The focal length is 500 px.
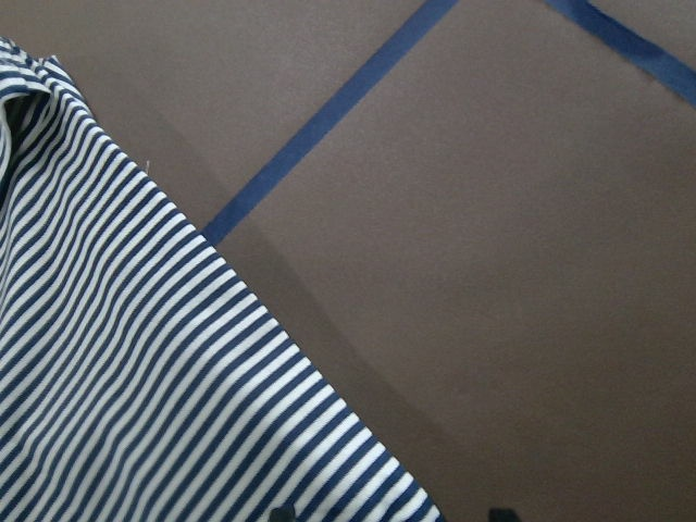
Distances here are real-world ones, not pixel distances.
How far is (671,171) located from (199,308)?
0.17 metres

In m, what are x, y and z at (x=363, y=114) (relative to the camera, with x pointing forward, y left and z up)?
(0.201, -0.006, 0.058)

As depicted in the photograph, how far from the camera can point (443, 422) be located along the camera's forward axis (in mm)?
172

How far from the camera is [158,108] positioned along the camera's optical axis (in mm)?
228

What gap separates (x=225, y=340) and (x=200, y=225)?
58mm

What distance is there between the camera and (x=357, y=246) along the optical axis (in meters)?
0.19

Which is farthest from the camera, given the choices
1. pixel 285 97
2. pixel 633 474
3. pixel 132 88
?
pixel 132 88

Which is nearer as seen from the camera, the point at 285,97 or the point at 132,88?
the point at 285,97

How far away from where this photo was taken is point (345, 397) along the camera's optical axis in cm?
18.2

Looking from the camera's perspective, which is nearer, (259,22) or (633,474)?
(633,474)

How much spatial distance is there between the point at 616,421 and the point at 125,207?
191mm

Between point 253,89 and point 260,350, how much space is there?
114mm

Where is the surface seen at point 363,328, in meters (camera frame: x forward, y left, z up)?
(0.185, -0.005, -0.026)

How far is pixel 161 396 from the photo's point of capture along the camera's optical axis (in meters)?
0.18

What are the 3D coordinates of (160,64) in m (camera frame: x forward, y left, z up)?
(0.232, 0.087, 0.090)

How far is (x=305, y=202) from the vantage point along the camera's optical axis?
0.659 feet

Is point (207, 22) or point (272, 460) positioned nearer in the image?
point (272, 460)

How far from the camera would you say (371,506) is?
6.16 inches

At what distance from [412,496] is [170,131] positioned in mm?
178

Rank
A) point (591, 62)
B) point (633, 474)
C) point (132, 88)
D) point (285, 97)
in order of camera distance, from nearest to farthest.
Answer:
point (633, 474), point (591, 62), point (285, 97), point (132, 88)

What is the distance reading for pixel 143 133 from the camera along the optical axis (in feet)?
0.75

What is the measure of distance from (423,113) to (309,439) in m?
0.13

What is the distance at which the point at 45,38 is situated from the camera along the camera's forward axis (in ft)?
0.83
